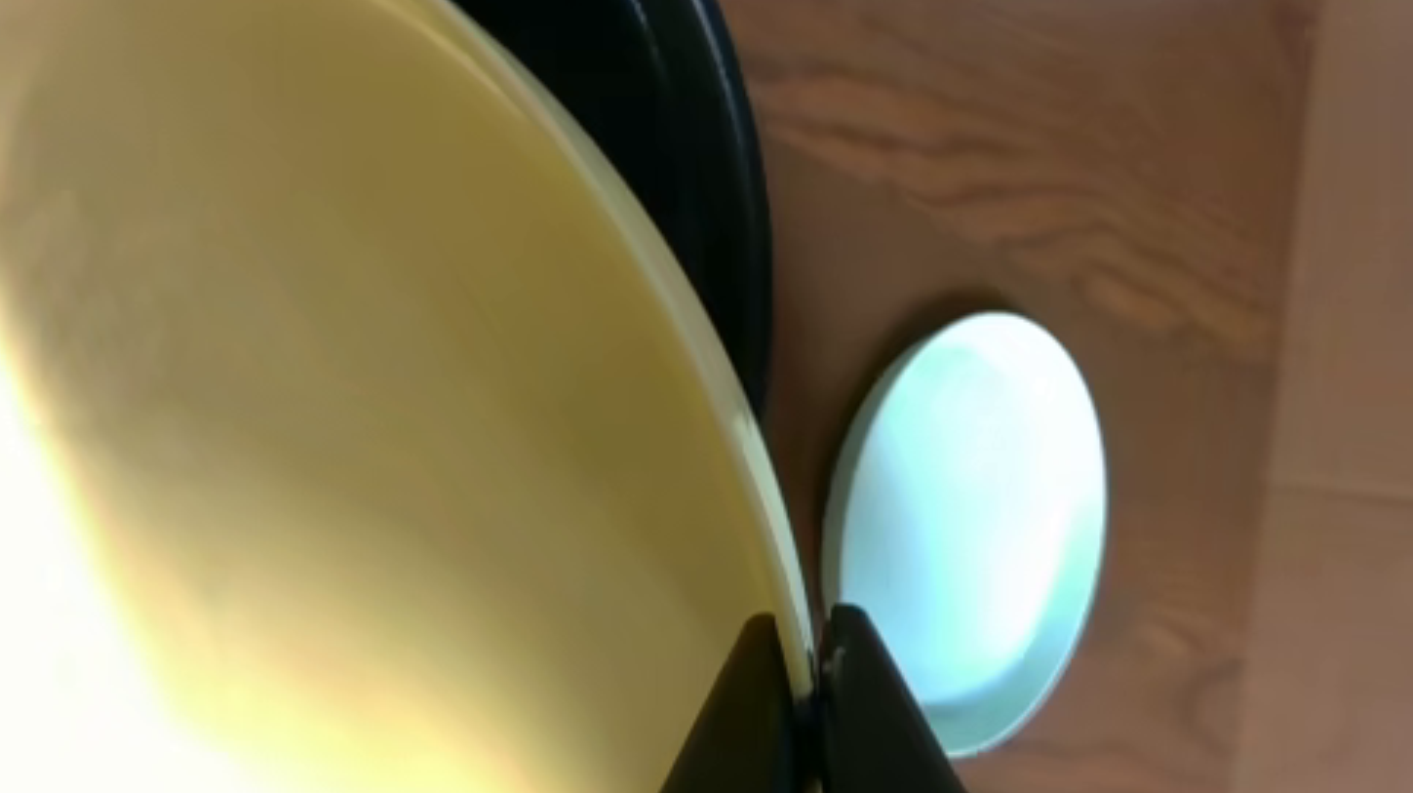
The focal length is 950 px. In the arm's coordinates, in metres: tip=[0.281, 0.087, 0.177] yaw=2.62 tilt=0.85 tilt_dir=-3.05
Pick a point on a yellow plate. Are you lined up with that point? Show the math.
Yellow plate: at (326, 551)
Going straight down, the gripper lands at: (642, 634)
Gap right in the image ≈ -0.024 m
Gap up in the image ≈ 0.007 m
Image right, in the arm's axes = (cos(yaw), sin(yaw)) = (cos(2.62), sin(2.62)) = (-0.867, 0.498)
Image up, in the arm's axes = (-sin(yaw), cos(yaw)) = (-0.498, -0.867)
Move = gap right * image right + gap up * image up = -0.024 * (-0.867, 0.498) + 0.007 * (-0.498, -0.867) = (0.017, -0.018) m
Target = tip + move = (0.281, 0.087) + (0.017, -0.018) = (0.298, 0.069) m
Distance to move = sqrt(0.017^2 + (-0.018)^2) = 0.025 m
Lined up (within 0.02 m)? 0.025 >= 0.02, so no
